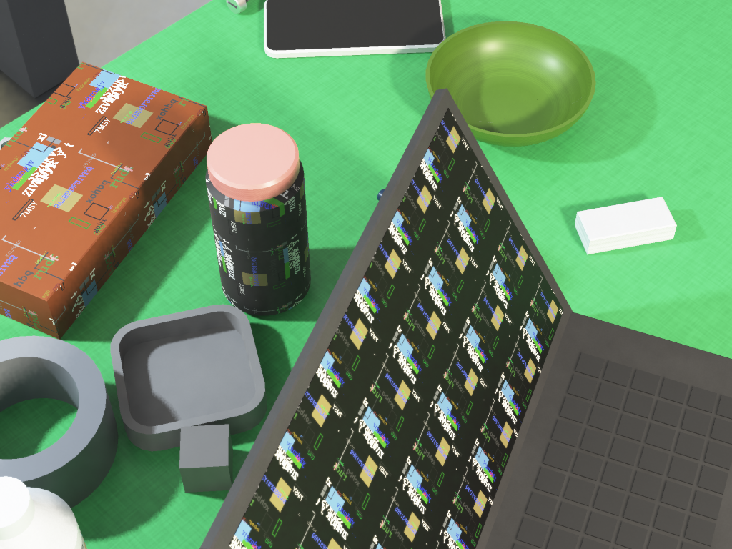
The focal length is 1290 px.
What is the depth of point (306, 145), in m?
1.012
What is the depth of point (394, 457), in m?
0.710
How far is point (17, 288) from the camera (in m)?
0.867
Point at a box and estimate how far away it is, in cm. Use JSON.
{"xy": [88, 189], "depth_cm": 92.3}
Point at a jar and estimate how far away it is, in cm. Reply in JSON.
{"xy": [259, 218], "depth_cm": 82.0}
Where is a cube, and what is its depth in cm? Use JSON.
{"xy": [206, 458], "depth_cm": 80.0}
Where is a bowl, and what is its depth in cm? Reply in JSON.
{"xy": [513, 81], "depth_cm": 105.1}
